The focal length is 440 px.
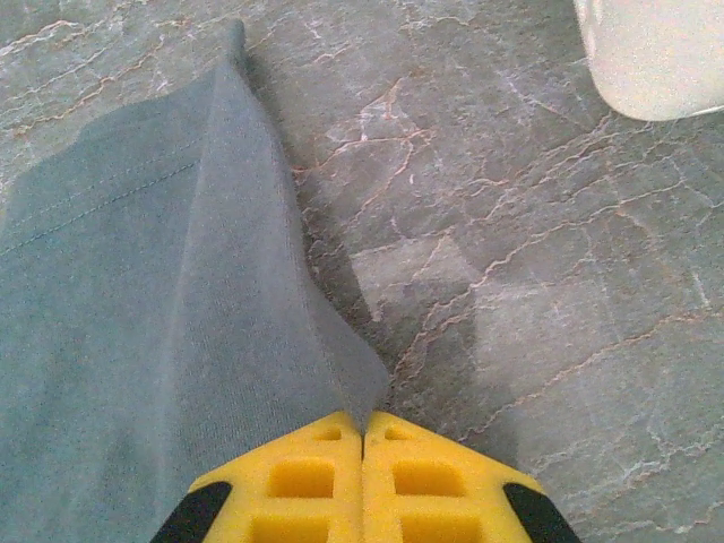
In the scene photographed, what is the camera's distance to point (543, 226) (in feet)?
0.422

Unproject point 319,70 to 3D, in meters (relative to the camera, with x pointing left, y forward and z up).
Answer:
(0.015, 0.143, 0.064)

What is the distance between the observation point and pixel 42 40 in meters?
0.158

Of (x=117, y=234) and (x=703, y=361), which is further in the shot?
(x=117, y=234)

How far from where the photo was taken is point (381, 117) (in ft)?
0.454

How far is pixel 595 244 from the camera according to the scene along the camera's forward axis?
0.126 metres

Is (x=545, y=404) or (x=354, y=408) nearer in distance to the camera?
(x=354, y=408)

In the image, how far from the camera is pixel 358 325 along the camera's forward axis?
132 mm

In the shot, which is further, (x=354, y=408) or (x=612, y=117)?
(x=612, y=117)

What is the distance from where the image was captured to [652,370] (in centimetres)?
12.1

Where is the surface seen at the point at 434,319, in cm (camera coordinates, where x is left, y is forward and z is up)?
(-2.0, 13.0, -1.5)

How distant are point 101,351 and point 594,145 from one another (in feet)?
0.535

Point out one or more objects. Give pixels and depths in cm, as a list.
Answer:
- shirt (171, 328): 13.2 cm

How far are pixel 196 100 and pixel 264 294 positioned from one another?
7.2cm

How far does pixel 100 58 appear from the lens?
154mm

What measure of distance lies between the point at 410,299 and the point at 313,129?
62 millimetres

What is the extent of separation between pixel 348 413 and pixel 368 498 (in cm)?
2.9

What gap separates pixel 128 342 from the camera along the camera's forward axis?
0.137 m
